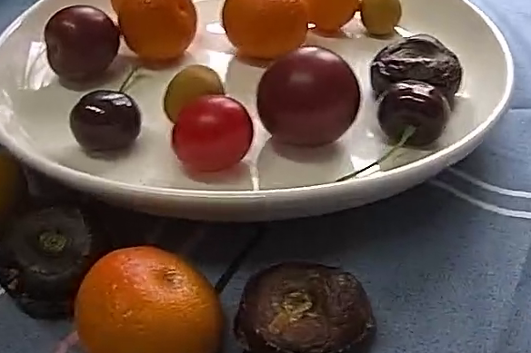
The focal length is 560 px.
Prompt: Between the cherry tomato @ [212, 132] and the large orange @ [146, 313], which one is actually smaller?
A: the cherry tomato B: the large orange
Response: A

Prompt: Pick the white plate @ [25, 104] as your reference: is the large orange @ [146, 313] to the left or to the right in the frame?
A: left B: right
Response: B

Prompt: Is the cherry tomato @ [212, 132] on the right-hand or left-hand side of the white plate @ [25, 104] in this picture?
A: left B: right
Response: B

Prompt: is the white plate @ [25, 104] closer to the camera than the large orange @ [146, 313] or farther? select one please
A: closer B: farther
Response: B

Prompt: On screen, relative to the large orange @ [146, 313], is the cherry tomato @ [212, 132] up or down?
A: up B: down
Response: A

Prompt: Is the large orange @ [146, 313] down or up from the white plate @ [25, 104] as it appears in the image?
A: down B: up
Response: A

